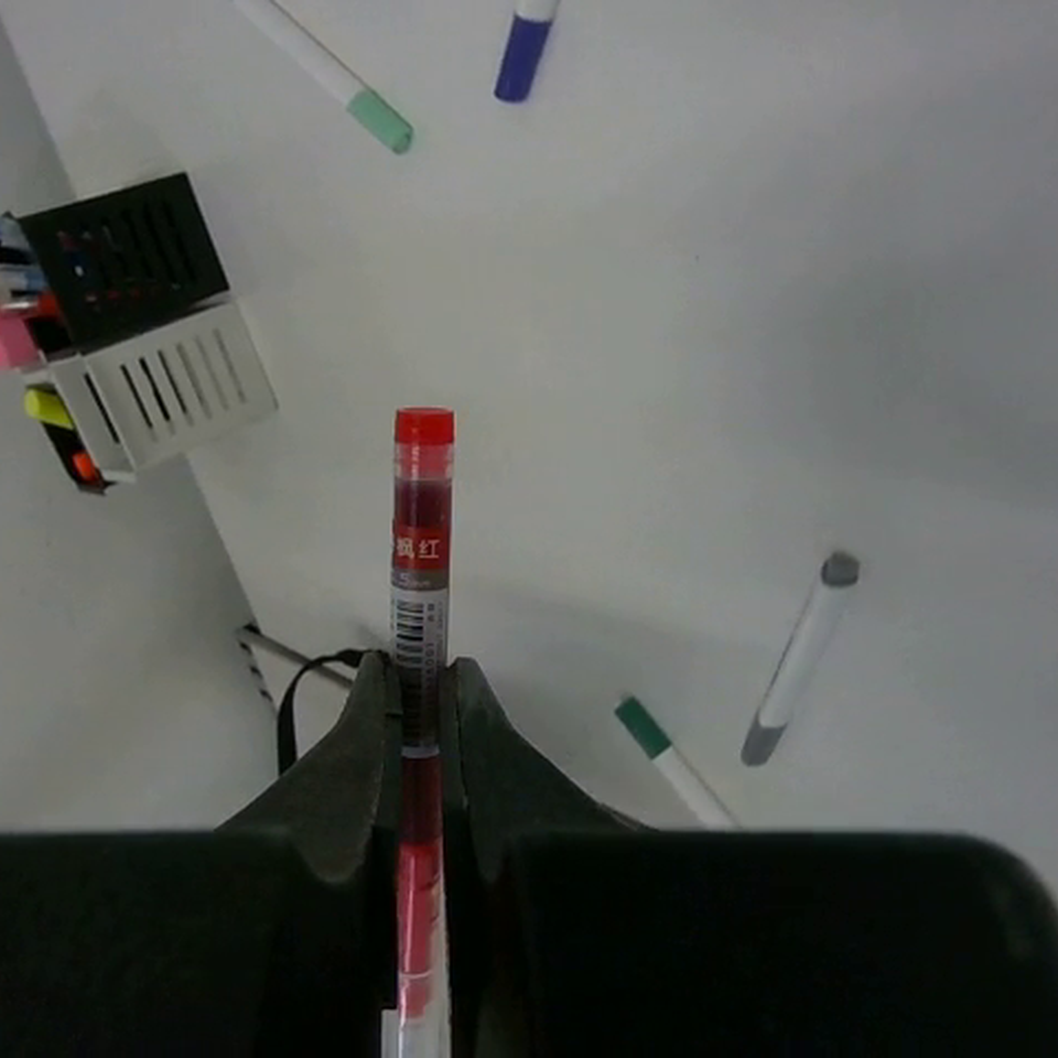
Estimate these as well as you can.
1. width of the black holder located at (128, 263)?
Somewhere near 4.0 inches.
2. Checking: how far is the black holder located at (128, 263) from my camera right now?
I'd estimate 20.1 inches.
3. How much distance separates the camera from the yellow highlighter?
I'd estimate 23.4 inches.
